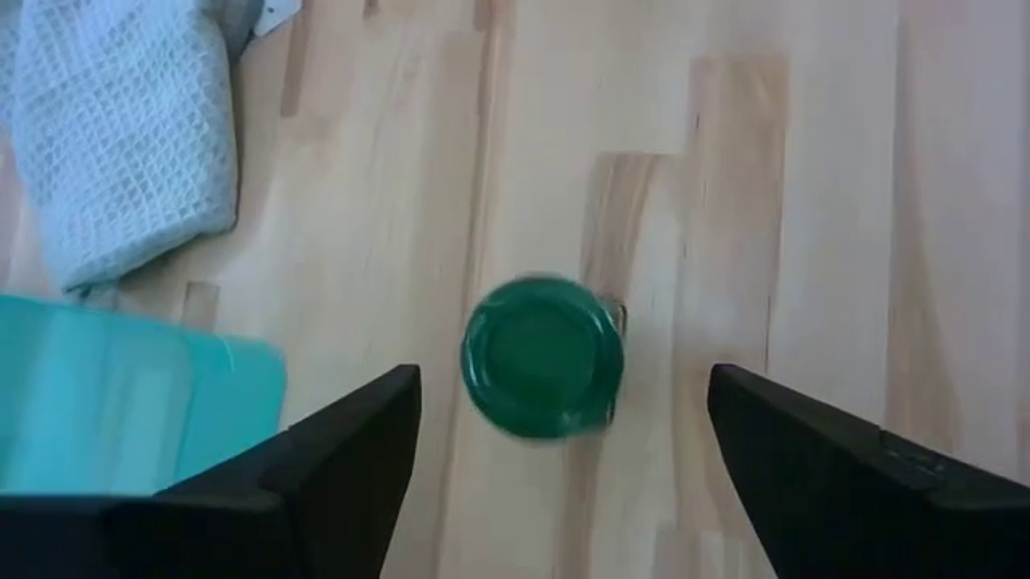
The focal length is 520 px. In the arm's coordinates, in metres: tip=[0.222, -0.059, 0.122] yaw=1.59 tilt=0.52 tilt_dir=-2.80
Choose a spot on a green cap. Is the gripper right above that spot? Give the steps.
Green cap: pixel (541, 357)
Where the gripper would land: (578, 382)
Error right in the picture ≈ -0.010 m
Error up in the picture ≈ 0.007 m
Picture right, in the arm's axes = (cos(yaw), sin(yaw)) = (cos(1.59), sin(1.59)) = (-0.019, 1.000)
Picture up, in the arm's axes = (-sin(yaw), cos(yaw)) = (-1.000, -0.019)
Move = error right × picture right + error up × picture up = -0.010 × (-0.019, 1.000) + 0.007 × (-1.000, -0.019) = (-0.007, -0.010) m
Target = tip + move = (0.222, -0.059) + (-0.007, -0.010) = (0.215, -0.069) m
Distance to move = √((-0.007)² + (-0.010)²) = 0.012 m
Lined up (within 0.02 m)? 0.012 < 0.02, so yes
